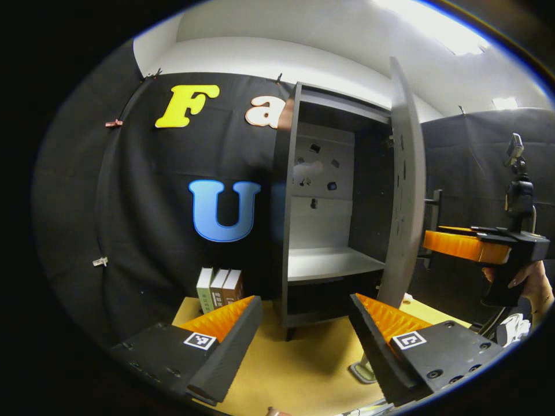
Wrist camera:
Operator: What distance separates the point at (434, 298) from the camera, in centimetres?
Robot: 76.3 cm
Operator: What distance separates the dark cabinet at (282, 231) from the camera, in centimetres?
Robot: 46.9 cm
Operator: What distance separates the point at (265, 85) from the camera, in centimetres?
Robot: 84.1 cm
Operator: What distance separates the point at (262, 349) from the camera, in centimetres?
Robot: 44.1 cm
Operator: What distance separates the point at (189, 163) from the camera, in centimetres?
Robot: 76.7 cm
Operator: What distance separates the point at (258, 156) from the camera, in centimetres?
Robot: 85.3 cm
